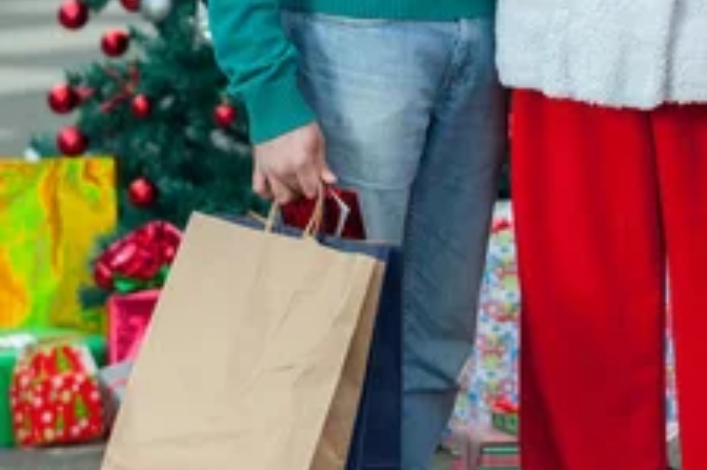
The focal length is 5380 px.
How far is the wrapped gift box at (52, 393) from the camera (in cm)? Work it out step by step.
Opposite edges: (56, 339), (56, 447)
True size ≈ 19.7 cm
Apparent size = 447 − 339 = 108 px
Depth = focal length × true size / apparent size = 5380 × 19.7 / 108 = 981.4 cm
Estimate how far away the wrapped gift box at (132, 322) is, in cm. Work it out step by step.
Opposite edges: (129, 292), (129, 361)
True size ≈ 12.7 cm
Apparent size = 361 − 292 = 69 px
Depth = focal length × true size / apparent size = 5380 × 12.7 / 69 = 990.2 cm
